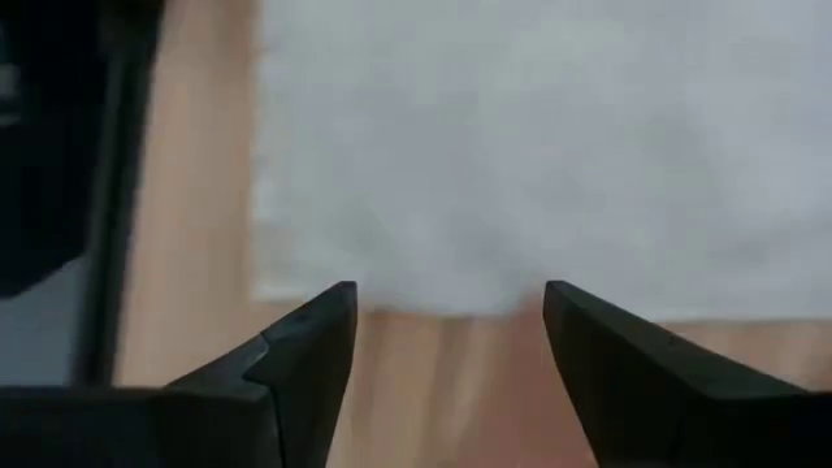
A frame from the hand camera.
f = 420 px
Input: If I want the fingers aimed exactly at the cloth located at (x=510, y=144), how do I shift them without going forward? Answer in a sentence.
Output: The lateral and vertical move bringing the gripper in line with the cloth located at (x=510, y=144) is 0.025 metres to the right and 0.032 metres up.
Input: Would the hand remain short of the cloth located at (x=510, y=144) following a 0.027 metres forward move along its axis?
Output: yes
